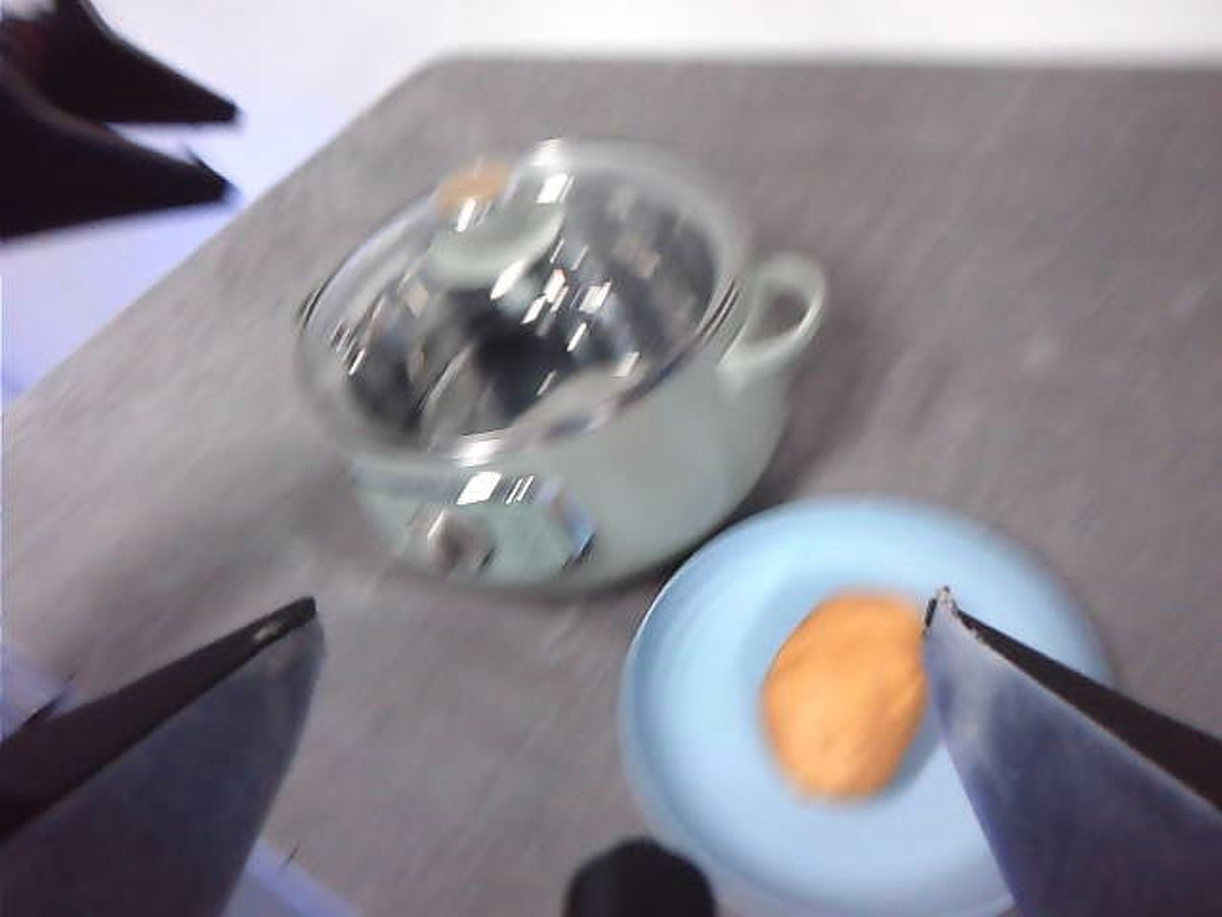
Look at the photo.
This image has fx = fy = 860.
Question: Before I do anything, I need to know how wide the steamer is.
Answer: 22.6 centimeters

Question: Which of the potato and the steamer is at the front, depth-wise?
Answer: The potato

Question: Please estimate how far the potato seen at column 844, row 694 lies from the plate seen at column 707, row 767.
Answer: 8.2 centimeters

